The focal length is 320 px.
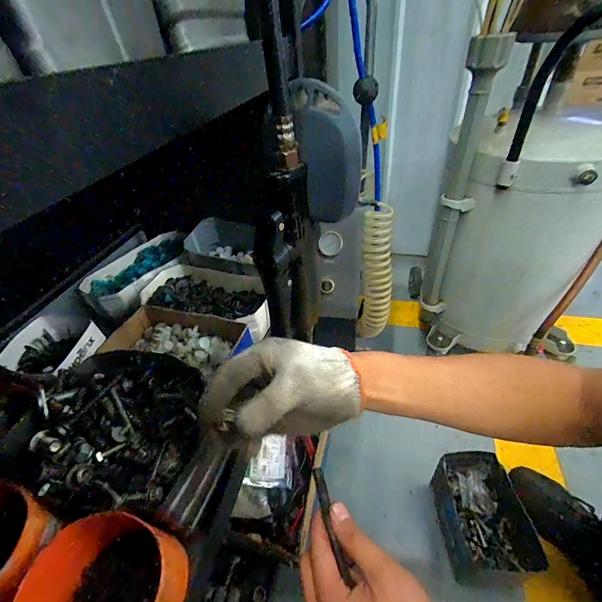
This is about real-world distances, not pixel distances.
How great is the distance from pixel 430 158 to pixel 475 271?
328mm

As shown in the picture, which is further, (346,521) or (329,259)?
(329,259)

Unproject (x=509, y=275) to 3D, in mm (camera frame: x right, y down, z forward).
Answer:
(538, -66, 815)

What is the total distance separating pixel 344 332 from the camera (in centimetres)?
75.0

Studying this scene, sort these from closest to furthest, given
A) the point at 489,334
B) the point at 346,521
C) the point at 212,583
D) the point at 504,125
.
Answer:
the point at 346,521 → the point at 212,583 → the point at 504,125 → the point at 489,334

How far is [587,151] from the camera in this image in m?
0.600

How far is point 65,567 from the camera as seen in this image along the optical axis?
0.791ft

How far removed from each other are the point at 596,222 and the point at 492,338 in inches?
14.31

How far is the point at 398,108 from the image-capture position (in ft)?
2.315

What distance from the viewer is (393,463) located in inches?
30.50

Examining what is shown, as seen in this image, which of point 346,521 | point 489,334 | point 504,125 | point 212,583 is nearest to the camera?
point 346,521

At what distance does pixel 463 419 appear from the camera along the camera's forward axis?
1.040 ft

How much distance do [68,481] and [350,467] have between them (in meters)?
0.646

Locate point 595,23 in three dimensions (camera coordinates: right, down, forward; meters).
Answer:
(0.450, -0.424, 0.482)

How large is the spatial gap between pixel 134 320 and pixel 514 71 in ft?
2.566

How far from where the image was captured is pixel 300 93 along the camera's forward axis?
0.596 m

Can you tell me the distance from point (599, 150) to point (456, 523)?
31.16 inches

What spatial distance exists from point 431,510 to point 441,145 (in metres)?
0.866

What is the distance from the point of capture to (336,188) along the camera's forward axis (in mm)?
707

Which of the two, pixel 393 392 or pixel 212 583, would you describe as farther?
pixel 212 583

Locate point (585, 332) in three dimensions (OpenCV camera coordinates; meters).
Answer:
(0.974, 0.107, 1.080)

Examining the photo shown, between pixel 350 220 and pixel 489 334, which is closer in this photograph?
pixel 350 220

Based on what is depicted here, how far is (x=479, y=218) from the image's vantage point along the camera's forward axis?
2.358 feet
